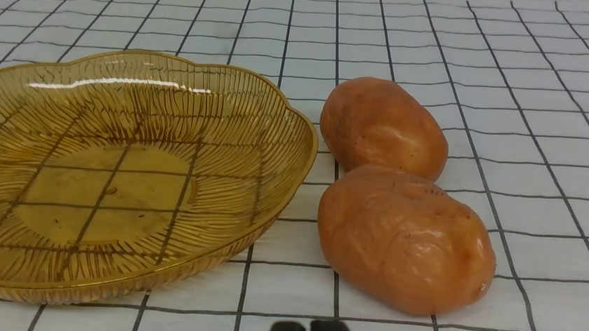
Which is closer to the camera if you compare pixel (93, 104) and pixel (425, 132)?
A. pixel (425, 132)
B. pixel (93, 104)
A
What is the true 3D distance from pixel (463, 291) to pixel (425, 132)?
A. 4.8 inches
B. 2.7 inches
A
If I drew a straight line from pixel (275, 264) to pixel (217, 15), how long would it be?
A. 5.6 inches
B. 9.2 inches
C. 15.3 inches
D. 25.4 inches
C
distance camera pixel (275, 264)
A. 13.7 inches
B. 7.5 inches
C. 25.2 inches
A
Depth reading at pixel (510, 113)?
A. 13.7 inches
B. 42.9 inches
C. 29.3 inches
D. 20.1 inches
D
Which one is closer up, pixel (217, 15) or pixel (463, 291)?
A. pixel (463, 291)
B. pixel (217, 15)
A
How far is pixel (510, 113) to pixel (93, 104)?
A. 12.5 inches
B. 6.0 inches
A
